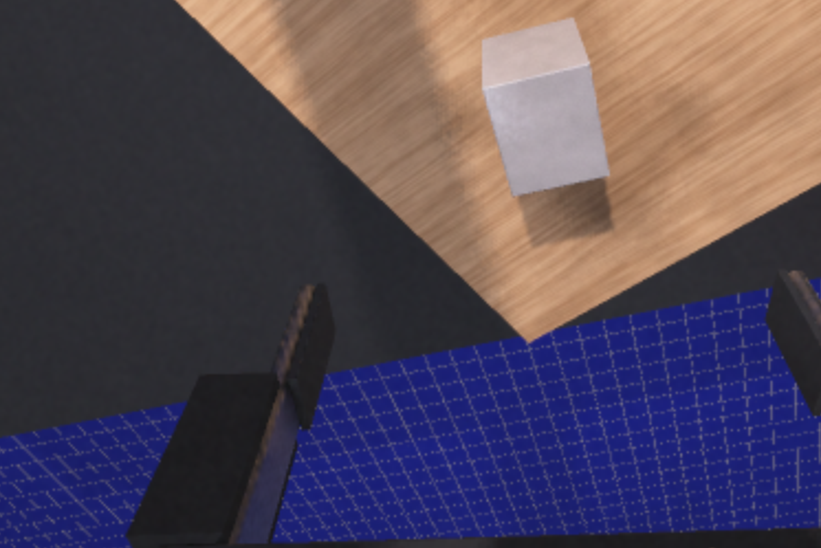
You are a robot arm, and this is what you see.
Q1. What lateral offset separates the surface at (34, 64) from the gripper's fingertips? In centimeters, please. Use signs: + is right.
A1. -28.2

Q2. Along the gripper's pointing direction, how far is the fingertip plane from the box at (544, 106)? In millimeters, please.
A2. 183

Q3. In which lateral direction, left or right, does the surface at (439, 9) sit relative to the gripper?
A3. left

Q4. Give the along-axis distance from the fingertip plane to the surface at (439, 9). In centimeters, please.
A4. 25.3

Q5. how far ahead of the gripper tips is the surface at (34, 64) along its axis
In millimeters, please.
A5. 255

